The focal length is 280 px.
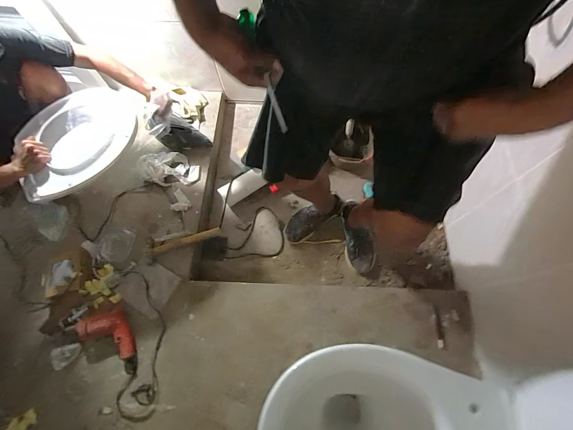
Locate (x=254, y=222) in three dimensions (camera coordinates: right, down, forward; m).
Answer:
(-0.139, 0.033, 1.212)

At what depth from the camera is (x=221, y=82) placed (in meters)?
1.407

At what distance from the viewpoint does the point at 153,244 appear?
42.67 inches

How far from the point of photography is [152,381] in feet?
3.028

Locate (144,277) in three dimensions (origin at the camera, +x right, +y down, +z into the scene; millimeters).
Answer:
(-537, 235, 1046)

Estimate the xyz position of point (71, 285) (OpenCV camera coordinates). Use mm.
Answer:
(-798, 260, 1026)

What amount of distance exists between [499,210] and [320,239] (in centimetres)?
59.5

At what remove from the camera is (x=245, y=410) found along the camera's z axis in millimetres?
887

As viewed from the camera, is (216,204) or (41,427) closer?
(41,427)

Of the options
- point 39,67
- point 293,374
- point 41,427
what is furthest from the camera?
point 39,67

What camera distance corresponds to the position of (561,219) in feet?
2.146

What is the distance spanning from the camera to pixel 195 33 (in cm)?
41.8

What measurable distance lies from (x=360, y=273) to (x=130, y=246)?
920 mm

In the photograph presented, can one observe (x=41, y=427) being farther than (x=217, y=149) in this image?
No

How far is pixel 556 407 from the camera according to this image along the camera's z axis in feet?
1.549

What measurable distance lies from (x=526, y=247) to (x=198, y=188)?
1134mm

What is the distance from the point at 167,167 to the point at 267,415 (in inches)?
39.69

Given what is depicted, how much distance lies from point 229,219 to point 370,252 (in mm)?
602

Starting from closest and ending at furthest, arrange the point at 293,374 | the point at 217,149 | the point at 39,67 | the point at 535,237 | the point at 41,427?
the point at 293,374 → the point at 535,237 → the point at 41,427 → the point at 39,67 → the point at 217,149

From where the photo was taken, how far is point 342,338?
961mm

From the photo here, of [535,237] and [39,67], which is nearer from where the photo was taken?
[535,237]

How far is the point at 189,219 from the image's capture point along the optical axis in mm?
1140

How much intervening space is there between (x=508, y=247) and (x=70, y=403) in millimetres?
1404
